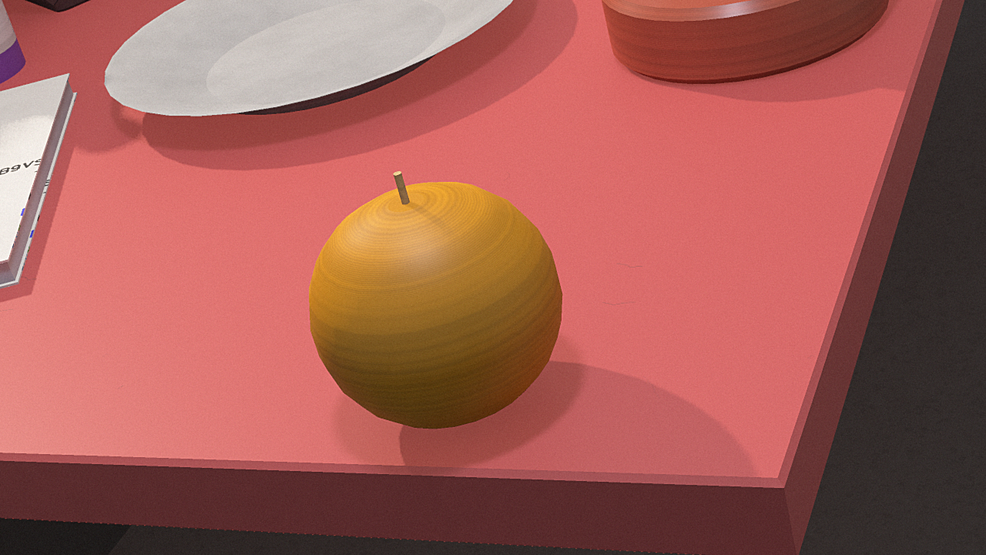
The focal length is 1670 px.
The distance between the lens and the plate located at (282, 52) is eighty-six centimetres.
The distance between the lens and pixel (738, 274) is fifty-seven centimetres.
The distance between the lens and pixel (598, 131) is seventy centimetres.
